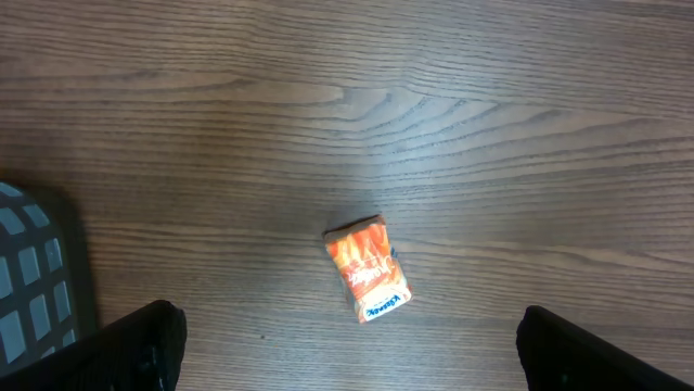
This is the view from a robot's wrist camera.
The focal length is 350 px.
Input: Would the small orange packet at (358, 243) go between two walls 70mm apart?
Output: Yes
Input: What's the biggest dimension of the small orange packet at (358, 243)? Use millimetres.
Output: 75mm
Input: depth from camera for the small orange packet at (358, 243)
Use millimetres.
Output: 275mm
